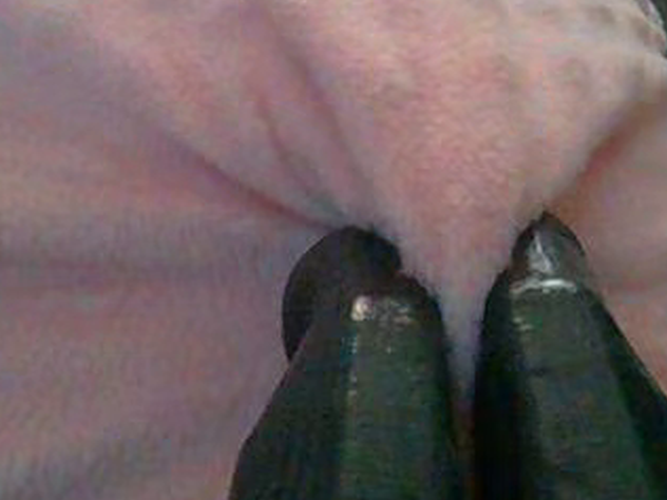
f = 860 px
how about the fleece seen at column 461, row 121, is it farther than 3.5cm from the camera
Yes.
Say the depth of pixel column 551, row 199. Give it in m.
Roughly 0.088m from the viewpoint.
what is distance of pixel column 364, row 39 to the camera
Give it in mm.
98mm.
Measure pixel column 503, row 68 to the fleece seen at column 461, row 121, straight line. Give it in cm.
I'd say 1.6cm.
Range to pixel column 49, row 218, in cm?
Somewhere near 10.7cm.
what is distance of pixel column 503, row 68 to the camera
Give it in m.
Pixel column 503, row 68 sits about 0.098m away.
